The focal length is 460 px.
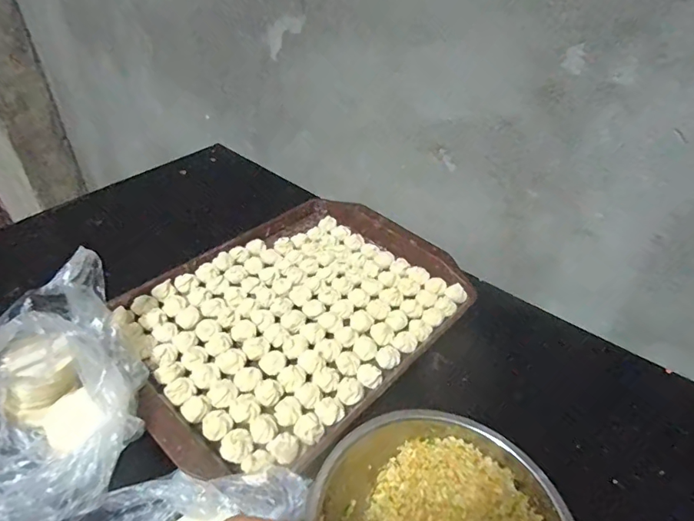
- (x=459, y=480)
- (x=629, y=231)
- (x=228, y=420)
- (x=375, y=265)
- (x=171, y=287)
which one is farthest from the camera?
(x=375, y=265)

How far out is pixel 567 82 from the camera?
455 mm

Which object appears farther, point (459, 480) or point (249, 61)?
point (249, 61)

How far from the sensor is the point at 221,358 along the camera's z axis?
0.493 m

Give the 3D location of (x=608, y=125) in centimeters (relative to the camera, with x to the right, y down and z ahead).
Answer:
(25.7, -13.3, 45.3)

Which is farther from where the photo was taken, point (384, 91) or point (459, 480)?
point (384, 91)

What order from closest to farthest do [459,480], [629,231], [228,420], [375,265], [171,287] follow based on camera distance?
1. [459,480]
2. [228,420]
3. [629,231]
4. [171,287]
5. [375,265]

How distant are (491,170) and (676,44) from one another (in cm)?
21.1

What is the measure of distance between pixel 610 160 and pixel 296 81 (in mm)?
433

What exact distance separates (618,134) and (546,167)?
0.079 meters

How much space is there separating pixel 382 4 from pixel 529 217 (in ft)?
1.001

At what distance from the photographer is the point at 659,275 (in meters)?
0.495

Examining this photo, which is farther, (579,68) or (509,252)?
(509,252)

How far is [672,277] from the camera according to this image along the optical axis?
19.20 inches

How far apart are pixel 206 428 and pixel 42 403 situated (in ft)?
0.500

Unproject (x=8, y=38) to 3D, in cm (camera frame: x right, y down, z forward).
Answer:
(-79.4, -52.2, 107.8)

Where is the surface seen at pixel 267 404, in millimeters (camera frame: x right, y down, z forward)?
(-79, 144, 458)

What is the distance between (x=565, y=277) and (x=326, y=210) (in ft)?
1.156

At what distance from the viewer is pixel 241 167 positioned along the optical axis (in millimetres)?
867

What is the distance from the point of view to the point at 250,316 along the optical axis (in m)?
0.537

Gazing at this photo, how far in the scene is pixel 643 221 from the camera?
0.474 metres

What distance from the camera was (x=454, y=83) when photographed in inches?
20.96

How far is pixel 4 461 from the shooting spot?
0.385m
